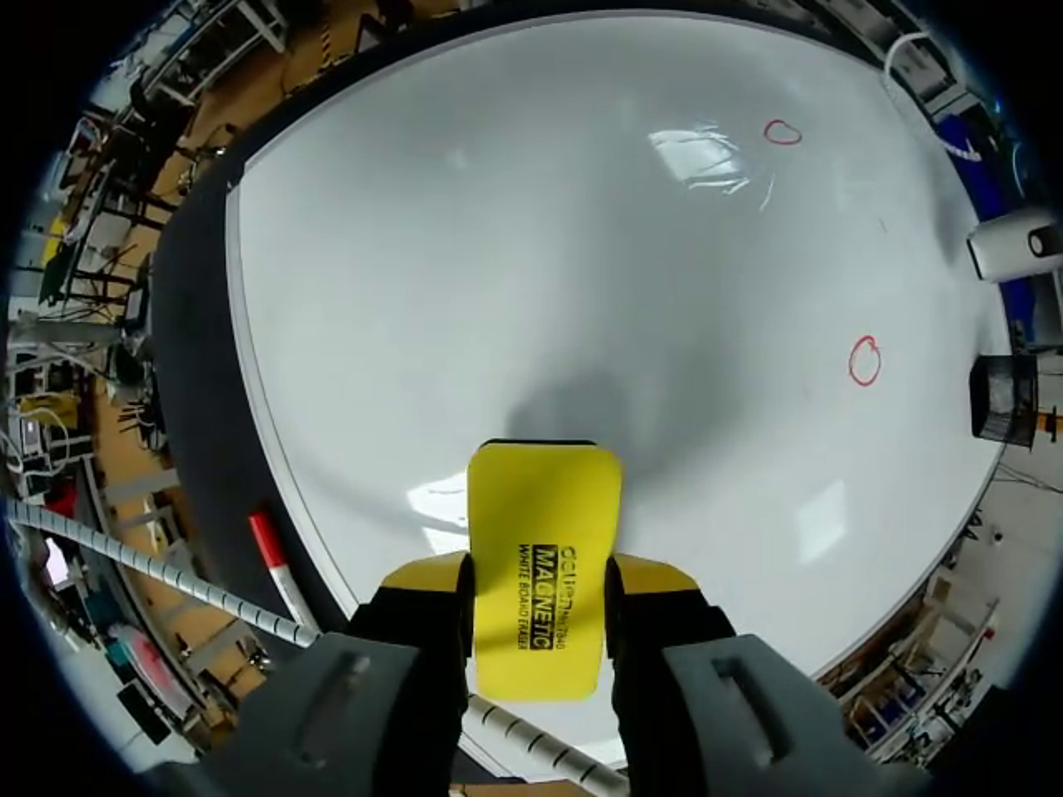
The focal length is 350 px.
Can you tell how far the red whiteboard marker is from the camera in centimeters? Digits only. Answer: 16.6
